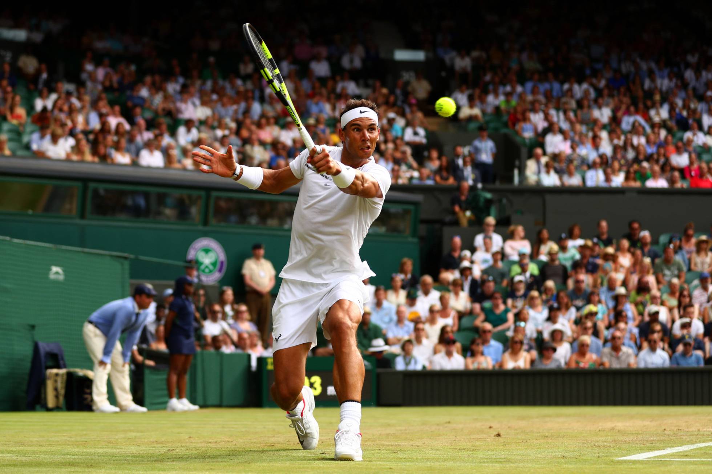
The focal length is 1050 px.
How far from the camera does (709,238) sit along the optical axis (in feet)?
69.5

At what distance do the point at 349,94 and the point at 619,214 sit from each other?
7285 mm

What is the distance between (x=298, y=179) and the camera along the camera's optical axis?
21.9 feet

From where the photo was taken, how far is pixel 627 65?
2891 cm

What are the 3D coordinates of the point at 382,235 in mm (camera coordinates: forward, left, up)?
(21844, -556, 38)

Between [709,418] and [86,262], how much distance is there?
29.4 ft

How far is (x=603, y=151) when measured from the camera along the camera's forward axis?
78.0 feet

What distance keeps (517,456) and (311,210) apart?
1.90m

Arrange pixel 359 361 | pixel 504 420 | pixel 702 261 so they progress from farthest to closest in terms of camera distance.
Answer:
1. pixel 702 261
2. pixel 504 420
3. pixel 359 361

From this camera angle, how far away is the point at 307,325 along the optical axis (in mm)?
6375

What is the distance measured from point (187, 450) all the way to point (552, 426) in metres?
4.26

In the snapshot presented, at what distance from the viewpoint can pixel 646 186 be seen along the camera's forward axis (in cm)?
2250

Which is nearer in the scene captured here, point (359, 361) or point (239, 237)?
point (359, 361)

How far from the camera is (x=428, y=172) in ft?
74.0

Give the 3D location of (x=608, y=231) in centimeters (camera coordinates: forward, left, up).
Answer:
(2192, -527, 11)

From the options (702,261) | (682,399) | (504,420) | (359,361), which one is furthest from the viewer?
(702,261)

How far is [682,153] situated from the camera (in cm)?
2383

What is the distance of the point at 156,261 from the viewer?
15.5 m

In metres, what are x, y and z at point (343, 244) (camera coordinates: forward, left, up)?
(6.38, 0.07, -0.05)

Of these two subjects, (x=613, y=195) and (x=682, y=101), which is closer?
(x=613, y=195)

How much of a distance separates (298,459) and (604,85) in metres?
23.3

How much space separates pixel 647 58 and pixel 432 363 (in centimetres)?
1592
